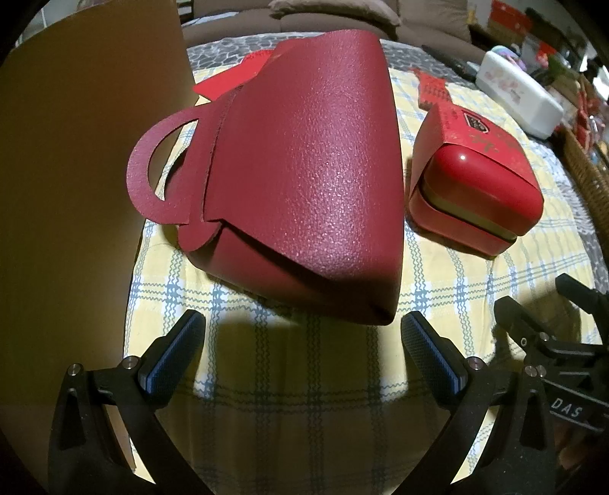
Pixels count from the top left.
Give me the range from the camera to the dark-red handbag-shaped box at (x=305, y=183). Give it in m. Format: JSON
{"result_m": 0.07}
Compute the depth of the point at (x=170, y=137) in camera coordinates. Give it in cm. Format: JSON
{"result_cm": 16}
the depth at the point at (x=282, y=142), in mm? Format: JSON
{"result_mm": 69}
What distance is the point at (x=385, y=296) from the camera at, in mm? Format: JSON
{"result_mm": 66}
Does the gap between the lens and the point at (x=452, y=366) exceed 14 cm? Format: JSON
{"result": false}
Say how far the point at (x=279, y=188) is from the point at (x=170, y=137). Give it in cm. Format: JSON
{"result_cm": 16}
